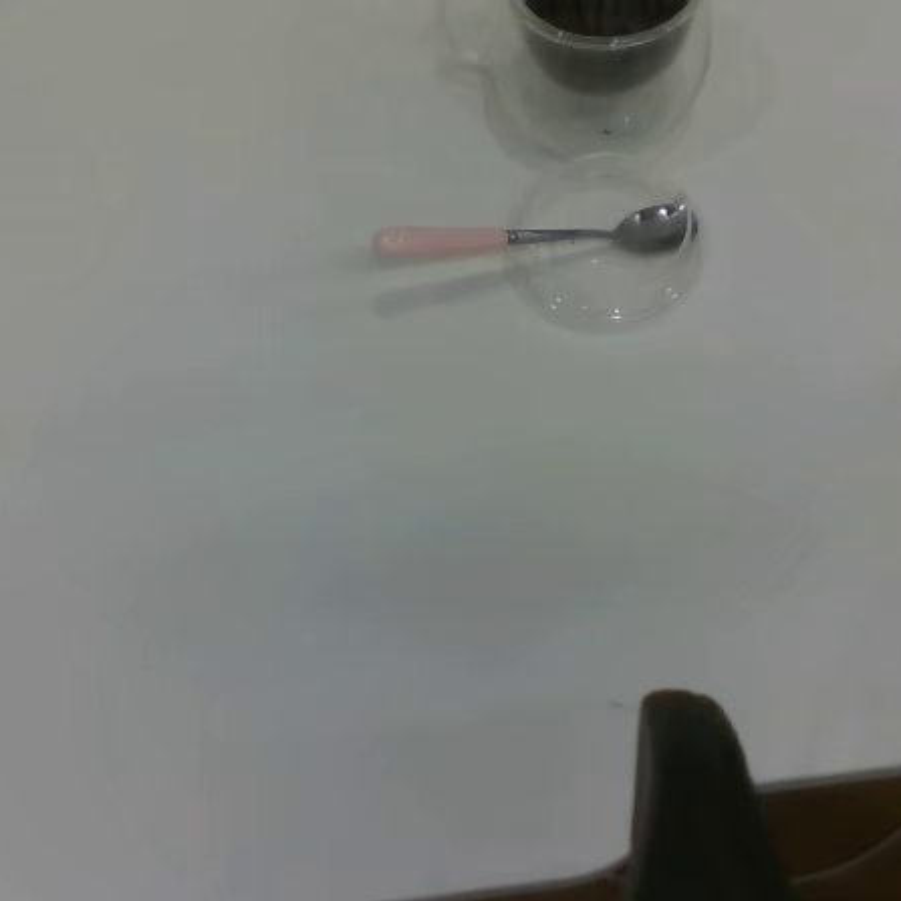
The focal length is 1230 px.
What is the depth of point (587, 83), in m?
0.543
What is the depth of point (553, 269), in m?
0.552
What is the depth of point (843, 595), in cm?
47.7
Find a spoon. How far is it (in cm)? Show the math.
Pixel: (654, 230)
Opposite edges: (380, 254), (695, 224)
Apparent span = sqrt((695 - 380)^2 + (254 - 224)^2) = 316 px
True span ≈ 14.1 cm
Distance from the camera = focal length * true span / apparent span = 1230 * 14.1 / 316 = 54.9 cm
